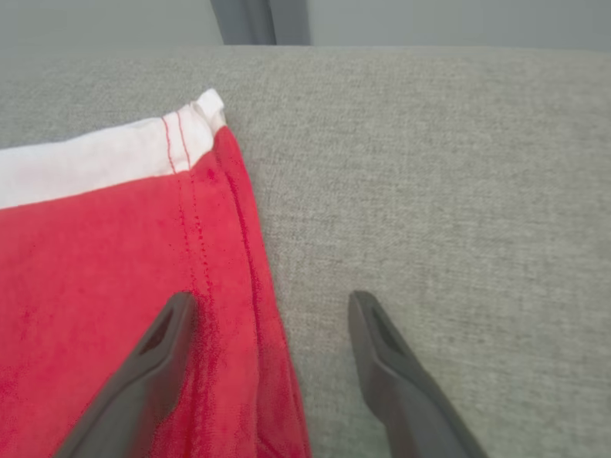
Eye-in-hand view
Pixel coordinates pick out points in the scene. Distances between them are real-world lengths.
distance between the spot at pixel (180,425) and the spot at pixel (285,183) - 3.1 inches
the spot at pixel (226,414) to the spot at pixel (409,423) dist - 1.8 inches
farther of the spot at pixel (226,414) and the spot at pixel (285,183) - the spot at pixel (285,183)
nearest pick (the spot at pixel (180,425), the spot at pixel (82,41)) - the spot at pixel (180,425)
